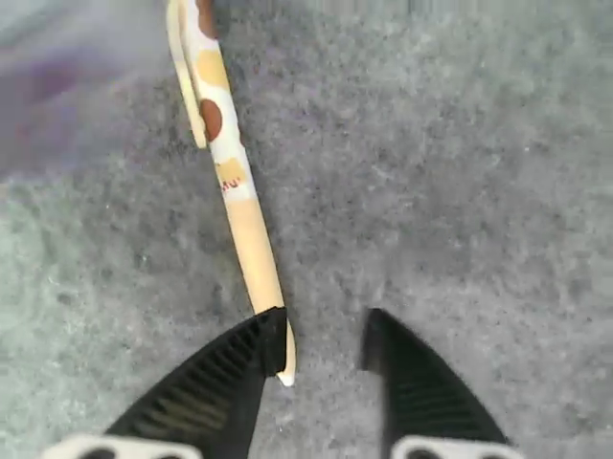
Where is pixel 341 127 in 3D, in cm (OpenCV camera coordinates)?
(0.8, -3.4, 14.2)

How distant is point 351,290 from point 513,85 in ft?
0.278

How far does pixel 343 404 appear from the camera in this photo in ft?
0.538

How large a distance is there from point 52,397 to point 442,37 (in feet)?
0.647

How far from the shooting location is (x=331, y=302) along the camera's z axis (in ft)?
0.508

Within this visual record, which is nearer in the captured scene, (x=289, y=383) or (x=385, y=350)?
(x=385, y=350)

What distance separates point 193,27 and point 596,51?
0.124 metres

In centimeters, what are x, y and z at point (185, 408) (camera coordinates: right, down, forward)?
(-2.6, 3.6, 8.6)

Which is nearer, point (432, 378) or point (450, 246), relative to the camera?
point (432, 378)

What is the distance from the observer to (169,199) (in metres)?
0.151

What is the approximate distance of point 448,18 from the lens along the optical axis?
0.133 metres

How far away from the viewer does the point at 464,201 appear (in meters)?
0.144

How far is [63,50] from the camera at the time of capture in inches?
5.65

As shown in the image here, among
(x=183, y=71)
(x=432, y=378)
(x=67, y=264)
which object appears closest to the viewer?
(x=432, y=378)

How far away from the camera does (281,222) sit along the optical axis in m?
0.150

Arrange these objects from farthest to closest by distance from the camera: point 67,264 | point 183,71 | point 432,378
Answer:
point 67,264, point 183,71, point 432,378

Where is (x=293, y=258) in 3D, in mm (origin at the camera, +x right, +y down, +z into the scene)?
(-8, 10, 153)

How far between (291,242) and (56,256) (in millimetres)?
87

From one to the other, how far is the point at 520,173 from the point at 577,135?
0.020m

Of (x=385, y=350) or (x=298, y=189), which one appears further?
(x=298, y=189)

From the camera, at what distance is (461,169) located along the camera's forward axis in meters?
0.142

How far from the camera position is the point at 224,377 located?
97mm

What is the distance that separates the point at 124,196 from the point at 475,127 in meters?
0.121
